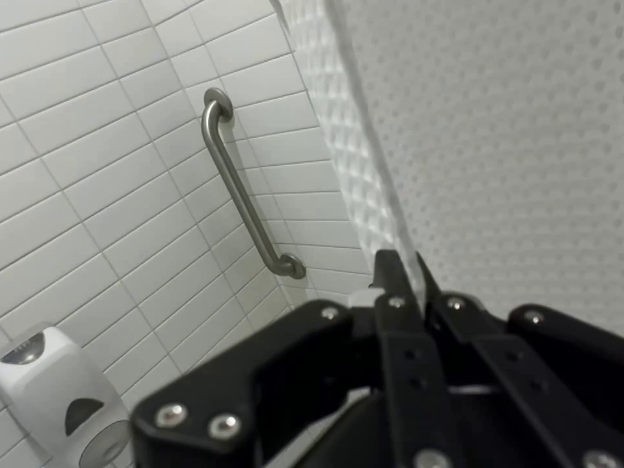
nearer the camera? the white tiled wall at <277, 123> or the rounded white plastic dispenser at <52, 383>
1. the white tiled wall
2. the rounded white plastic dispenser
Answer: 2. the rounded white plastic dispenser
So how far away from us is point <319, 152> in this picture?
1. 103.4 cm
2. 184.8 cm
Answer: 1. 103.4 cm
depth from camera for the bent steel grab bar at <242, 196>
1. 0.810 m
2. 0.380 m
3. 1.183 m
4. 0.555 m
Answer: 3. 1.183 m
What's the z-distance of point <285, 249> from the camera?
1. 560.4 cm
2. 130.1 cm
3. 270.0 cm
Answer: 2. 130.1 cm
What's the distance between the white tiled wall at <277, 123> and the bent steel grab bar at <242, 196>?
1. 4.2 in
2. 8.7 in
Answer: 2. 8.7 in
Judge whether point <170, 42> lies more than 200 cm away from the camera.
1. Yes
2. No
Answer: 2. No
